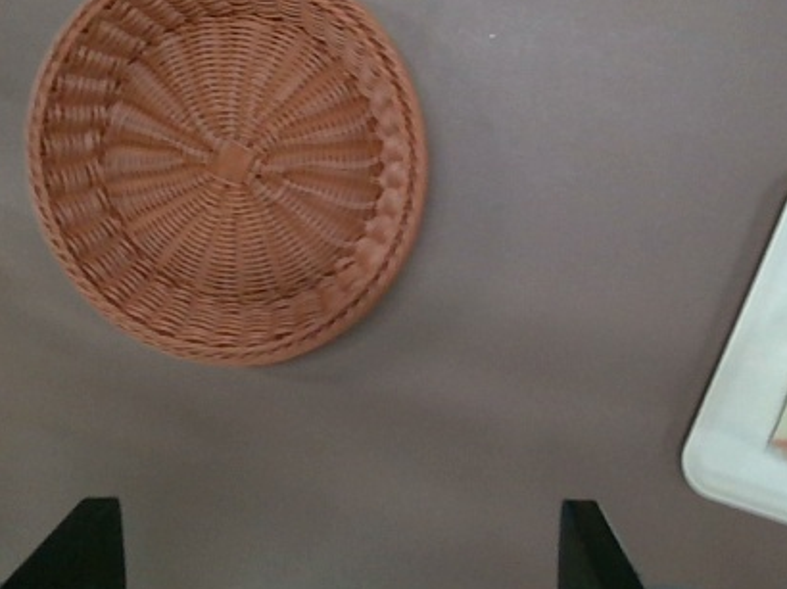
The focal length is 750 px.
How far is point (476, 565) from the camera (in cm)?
61.8
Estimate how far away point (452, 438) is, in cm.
60.1
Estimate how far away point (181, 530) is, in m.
0.641
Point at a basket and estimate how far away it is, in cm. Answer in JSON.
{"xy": [229, 142], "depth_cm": 56.4}
